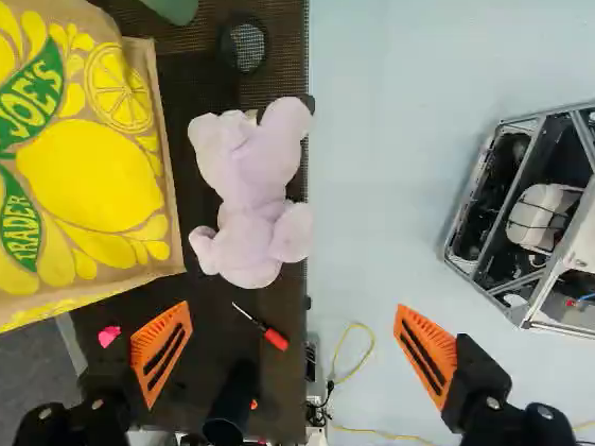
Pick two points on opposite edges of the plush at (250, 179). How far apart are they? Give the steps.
True size ~ 24.1 cm
Endpoints: (250, 115), (250, 288)
Apparent size = 288 - 115 = 173 px
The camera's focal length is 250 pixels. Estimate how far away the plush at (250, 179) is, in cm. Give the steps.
Distance = focal length * true size / apparent size = 250 * 24.1 / 173 = 34.8 cm
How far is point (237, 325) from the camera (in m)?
0.62
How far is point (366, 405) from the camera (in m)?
1.51
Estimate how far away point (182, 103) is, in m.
0.46
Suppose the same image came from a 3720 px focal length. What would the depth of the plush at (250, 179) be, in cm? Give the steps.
Distance = focal length * true size / apparent size = 3720 * 24.1 / 173 = 518.2 cm
